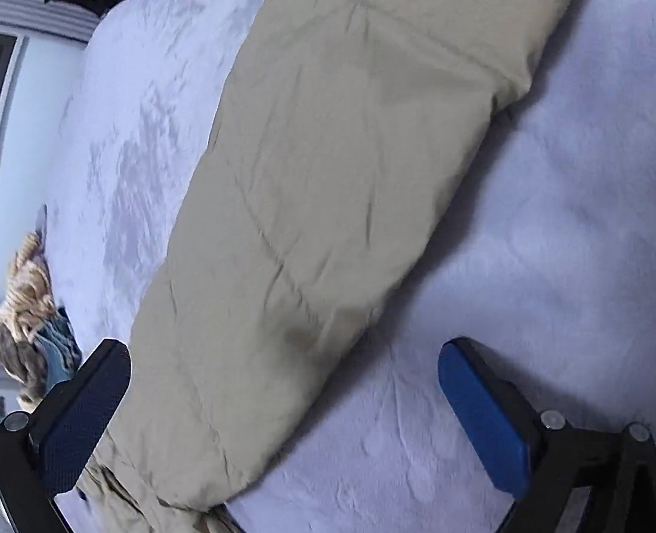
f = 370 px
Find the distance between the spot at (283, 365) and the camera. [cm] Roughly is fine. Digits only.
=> 15
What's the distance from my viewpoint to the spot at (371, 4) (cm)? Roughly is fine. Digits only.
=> 12
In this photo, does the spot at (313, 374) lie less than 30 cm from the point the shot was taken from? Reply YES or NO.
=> YES.
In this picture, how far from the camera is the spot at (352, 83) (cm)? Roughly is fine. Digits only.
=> 13
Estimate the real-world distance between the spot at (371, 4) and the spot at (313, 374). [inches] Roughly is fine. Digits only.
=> 6
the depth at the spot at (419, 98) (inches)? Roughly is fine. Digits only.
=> 4
